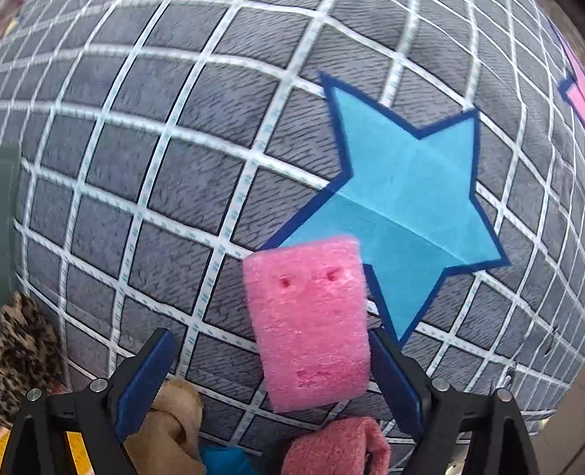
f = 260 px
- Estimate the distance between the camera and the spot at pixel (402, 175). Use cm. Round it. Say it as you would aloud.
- nine centimetres
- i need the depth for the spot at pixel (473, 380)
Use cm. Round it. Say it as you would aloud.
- ten centimetres
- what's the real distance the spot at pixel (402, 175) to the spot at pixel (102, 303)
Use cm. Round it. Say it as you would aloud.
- fourteen centimetres
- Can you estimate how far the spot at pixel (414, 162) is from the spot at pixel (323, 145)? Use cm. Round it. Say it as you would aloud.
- four centimetres
